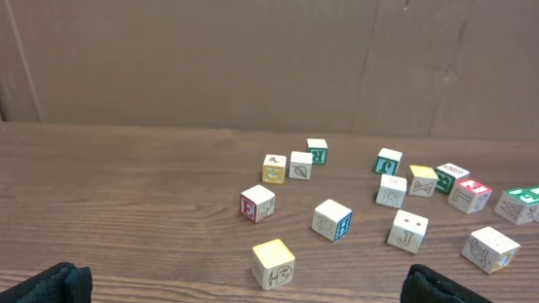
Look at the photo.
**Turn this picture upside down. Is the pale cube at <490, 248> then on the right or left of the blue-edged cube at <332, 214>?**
left

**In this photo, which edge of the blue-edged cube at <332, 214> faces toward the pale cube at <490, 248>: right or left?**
right

